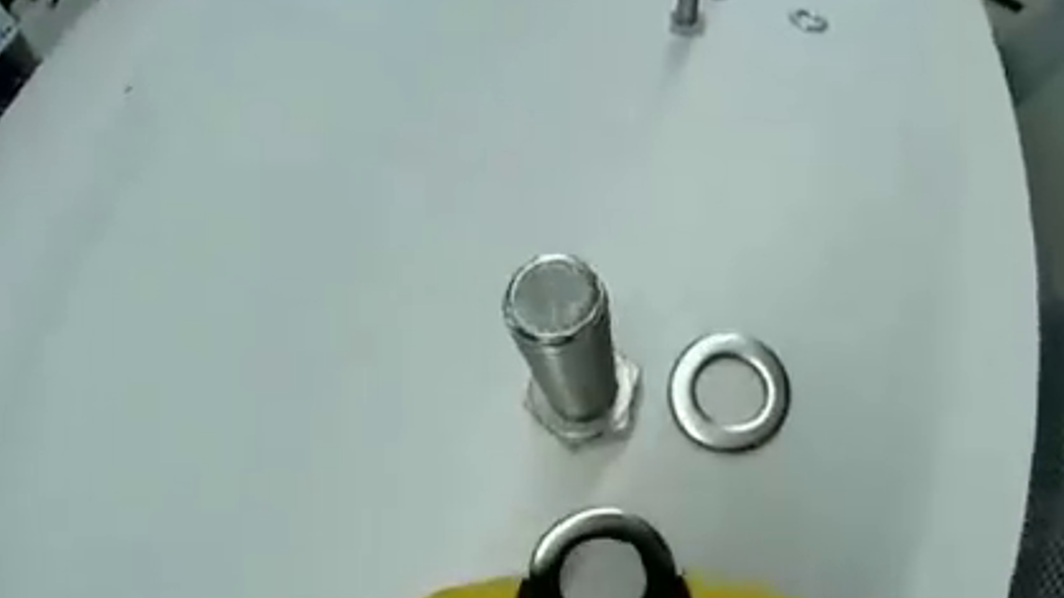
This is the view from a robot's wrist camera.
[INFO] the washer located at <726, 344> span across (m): 0.037
